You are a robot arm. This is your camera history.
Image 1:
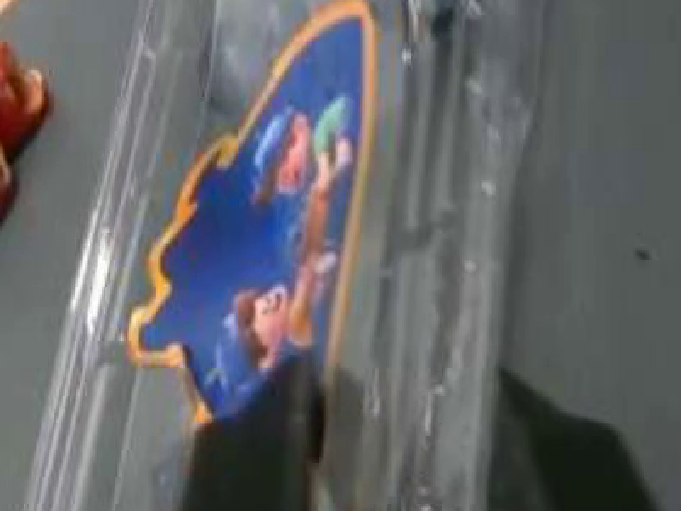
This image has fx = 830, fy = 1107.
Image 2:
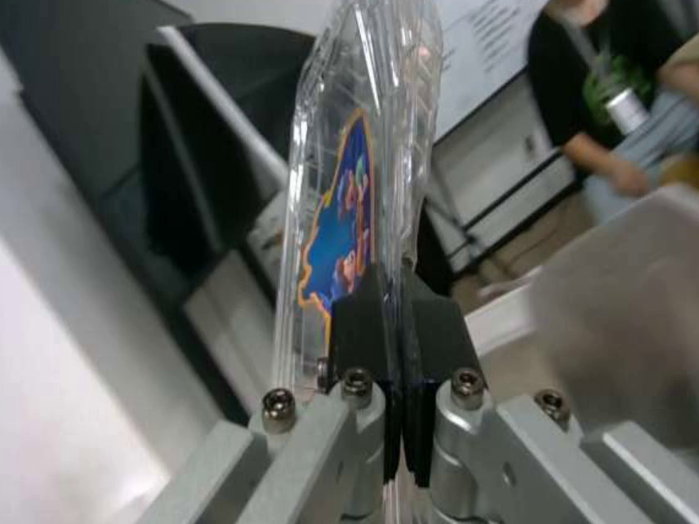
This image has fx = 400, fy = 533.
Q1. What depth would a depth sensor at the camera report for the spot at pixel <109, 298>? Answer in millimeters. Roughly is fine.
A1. 789 mm

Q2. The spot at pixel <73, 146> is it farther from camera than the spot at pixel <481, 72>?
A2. no

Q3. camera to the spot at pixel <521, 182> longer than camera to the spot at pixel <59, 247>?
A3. yes

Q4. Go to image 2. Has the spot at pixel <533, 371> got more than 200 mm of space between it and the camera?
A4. yes

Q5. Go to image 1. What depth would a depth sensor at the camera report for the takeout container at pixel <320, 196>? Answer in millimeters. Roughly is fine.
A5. 155 mm

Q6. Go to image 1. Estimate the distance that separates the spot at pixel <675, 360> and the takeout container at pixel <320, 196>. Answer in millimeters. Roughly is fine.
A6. 66 mm

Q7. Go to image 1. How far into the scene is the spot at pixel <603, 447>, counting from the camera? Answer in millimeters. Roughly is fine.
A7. 105 mm

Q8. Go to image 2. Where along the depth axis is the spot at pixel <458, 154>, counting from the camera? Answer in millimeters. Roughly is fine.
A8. 2490 mm

